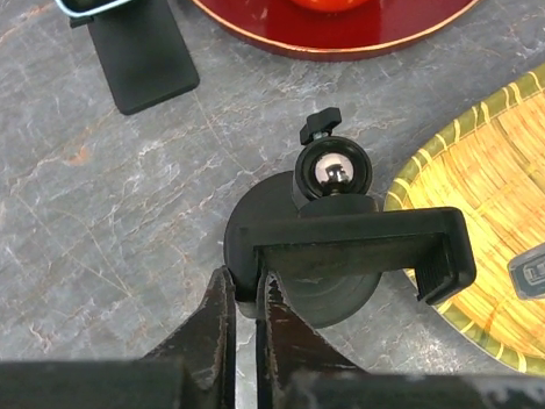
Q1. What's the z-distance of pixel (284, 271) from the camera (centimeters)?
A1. 15.2 cm

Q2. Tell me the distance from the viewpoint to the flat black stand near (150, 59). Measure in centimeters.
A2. 37.0 cm

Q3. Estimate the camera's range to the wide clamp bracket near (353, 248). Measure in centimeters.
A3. 13.9 cm

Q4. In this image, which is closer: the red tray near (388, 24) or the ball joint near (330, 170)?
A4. the ball joint

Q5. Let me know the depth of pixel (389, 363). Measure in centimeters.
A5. 30.5 cm

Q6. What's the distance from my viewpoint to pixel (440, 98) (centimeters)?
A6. 35.8 cm

